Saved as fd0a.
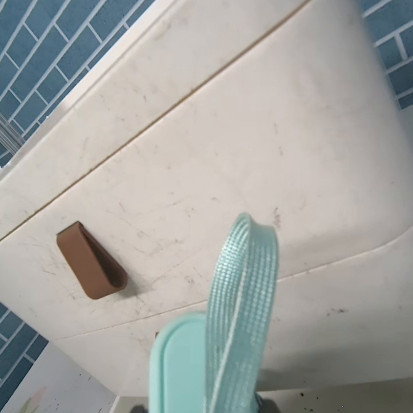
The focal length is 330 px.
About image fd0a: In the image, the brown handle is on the left.
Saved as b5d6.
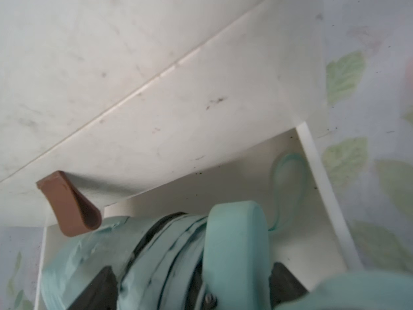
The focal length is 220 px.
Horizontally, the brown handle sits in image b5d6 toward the left.
